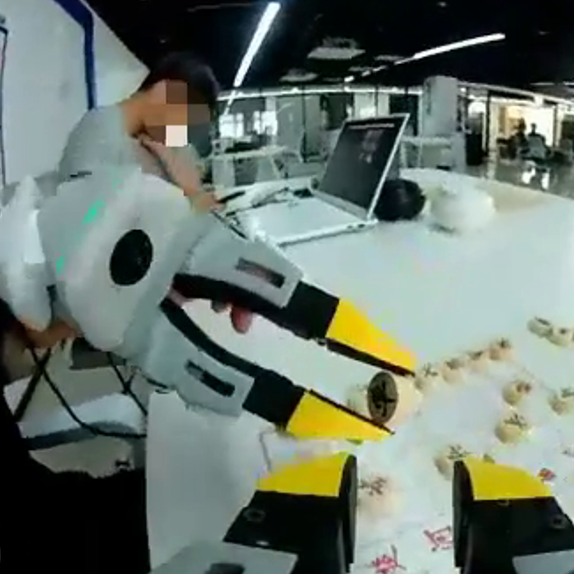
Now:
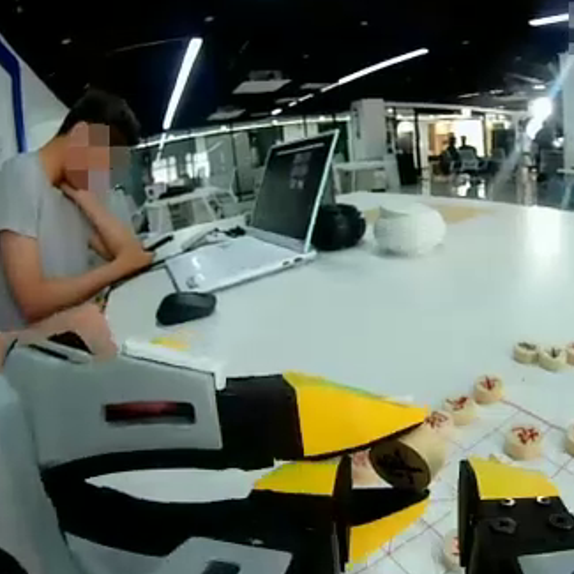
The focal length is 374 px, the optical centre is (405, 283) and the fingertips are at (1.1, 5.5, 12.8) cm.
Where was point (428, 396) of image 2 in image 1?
[452, 347]
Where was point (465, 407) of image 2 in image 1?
[480, 359]
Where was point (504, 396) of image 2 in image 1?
[512, 356]
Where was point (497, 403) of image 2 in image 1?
[505, 361]
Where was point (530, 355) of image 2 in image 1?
[544, 329]
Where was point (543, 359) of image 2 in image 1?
[553, 334]
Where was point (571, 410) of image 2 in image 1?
[565, 377]
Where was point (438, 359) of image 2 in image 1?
[467, 321]
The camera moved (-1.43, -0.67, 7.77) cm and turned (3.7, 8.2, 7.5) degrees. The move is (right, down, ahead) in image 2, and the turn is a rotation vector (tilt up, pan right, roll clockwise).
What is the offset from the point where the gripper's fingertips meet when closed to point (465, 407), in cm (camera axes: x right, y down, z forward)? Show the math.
Match in image 1: (480, 359)
Lens distortion: too large to triangulate
Depth by eye ≈ 27.0 cm
Right of the camera ≈ 4.6 cm
Down from the camera ≈ 9.4 cm
From the fingertips = (right, down, depth) - fingertips = (4.6, 9.4, 27.0) - (1.1, 5.5, 12.8) = (3.5, 3.9, 14.2) cm
Would closing now pinch that exact spot? no
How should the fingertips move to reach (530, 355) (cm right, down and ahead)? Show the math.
Match in image 1: (544, 329)
Lens distortion: small
With the camera's turn undone = (544, 329) rotated by (-3.7, -8.2, -7.5) degrees = (493, 337)
Shift in x = 493 - 530 = -37 px
Pixels from centre = 493 - 405 = 88 px
Depth = (focal length × move right - pixels from centre × move ahead) / shift = (374 × (-1.43) - 88 × 7.77) / (-37) = (-534.82 - 683.76) / (-37) = -1218.58 / (-37) = 32.9 cm
Right of the camera ≈ 11.7 cm
Down from the camera ≈ 6.8 cm
From the fingertips = (right, down, depth) - fingertips = (11.7, 6.8, 32.9) - (1.1, 5.5, 12.8) = (10.6, 1.3, 20.1) cm
Would closing now pinch that exact spot? no
